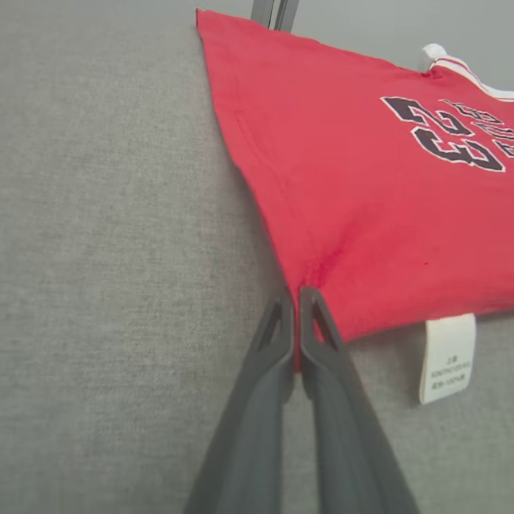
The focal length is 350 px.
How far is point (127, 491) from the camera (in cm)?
9.3
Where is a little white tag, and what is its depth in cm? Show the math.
Position in the image: (447, 357)
Opposite edges: (444, 397), (451, 317)
Apparent span = √((451 - 444)² + (397 - 317)²) = 80 px
Physical span ≈ 2.9 cm
Distance = focal length × physical span / apparent span = 350 × 2.9 / 80 = 12.7 cm
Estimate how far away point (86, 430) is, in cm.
9.7
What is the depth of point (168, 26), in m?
0.27
